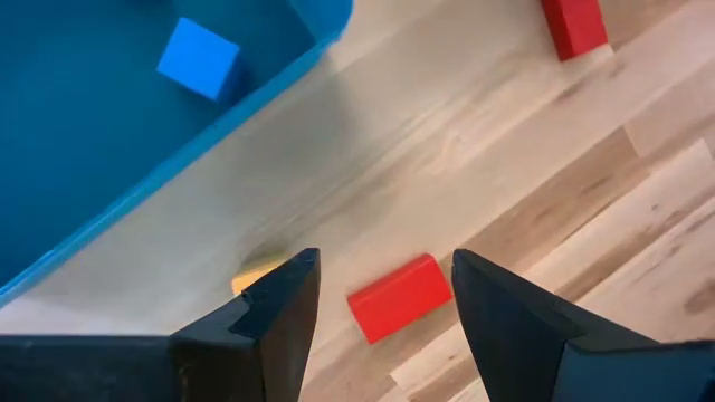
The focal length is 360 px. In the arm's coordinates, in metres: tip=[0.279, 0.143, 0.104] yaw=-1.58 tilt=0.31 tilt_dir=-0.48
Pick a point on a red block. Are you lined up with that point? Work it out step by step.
Red block: at (410, 292)
Where the gripper would land: (350, 221)
Offset right in the image ~ 0.035 m
Offset up in the image ~ -0.044 m
Image right, in the arm's axes = (cos(yaw), sin(yaw)) = (cos(-1.58), sin(-1.58)) = (-0.009, -1.000)
Image up, in the arm's axes = (-sin(yaw), cos(yaw)) = (1.000, -0.009)
Move = offset right * image right + offset up * image up = 0.035 * (-0.009, -1.000) + (-0.044) * (1.000, -0.009) = (-0.044, -0.035) m
Goal = tip + move = (0.279, 0.143) + (-0.044, -0.035) = (0.235, 0.108) m
Distance to move = sqrt((-0.044)**2 + (-0.035)**2) = 0.056 m
Lined up (within 0.02 m)? 0.056 >= 0.02, so no
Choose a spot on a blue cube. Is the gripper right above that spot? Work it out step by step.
Blue cube: at (199, 59)
Where the gripper would land: (350, 221)
Offset right in the image ~ -0.077 m
Offset up in the image ~ 0.085 m
Image right, in the arm's axes = (cos(yaw), sin(yaw)) = (cos(-1.58), sin(-1.58)) = (-0.009, -1.000)
Image up, in the arm's axes = (-sin(yaw), cos(yaw)) = (1.000, -0.009)
Move = offset right * image right + offset up * image up = -0.077 * (-0.009, -1.000) + 0.085 * (1.000, -0.009) = (0.086, 0.076) m
Goal = tip + move = (0.279, 0.143) + (0.086, 0.076) = (0.365, 0.219) m
Distance to move = sqrt(0.086**2 + 0.076**2) = 0.115 m
Lined up (within 0.02 m)? 0.115 >= 0.02, so no
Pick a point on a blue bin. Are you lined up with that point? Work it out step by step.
Blue bin: at (107, 127)
Where the gripper would land: (350, 221)
Offset right in the image ~ -0.135 m
Offset up in the image ~ 0.056 m
Image right, in the arm's axes = (cos(yaw), sin(yaw)) = (cos(-1.58), sin(-1.58)) = (-0.009, -1.000)
Image up, in the arm's axes = (-sin(yaw), cos(yaw)) = (1.000, -0.009)
Move = offset right * image right + offset up * image up = -0.135 * (-0.009, -1.000) + 0.056 * (1.000, -0.009) = (0.057, 0.134) m
Goal = tip + move = (0.279, 0.143) + (0.057, 0.134) = (0.336, 0.277) m
Distance to move = sqrt(0.057**2 + 0.134**2) = 0.146 m
Lined up (within 0.02 m)? 0.146 >= 0.02, so no
